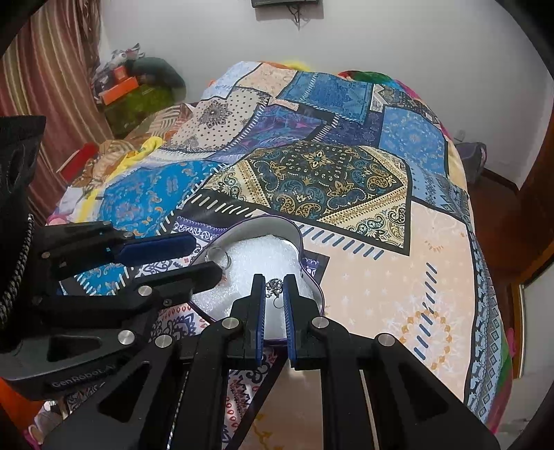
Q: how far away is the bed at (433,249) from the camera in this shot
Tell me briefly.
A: Looks like 6.7 inches.
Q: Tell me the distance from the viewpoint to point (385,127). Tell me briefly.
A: I'd estimate 17.9 inches.
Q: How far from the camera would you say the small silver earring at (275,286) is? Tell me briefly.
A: I'd estimate 5.9 inches.
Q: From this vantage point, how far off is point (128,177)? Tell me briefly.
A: I'd say 14.0 inches.
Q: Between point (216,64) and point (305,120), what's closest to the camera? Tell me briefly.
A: That would be point (305,120).
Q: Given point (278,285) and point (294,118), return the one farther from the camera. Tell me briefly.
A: The farther one is point (294,118).
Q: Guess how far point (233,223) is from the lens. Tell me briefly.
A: It's about 8.4 inches away.
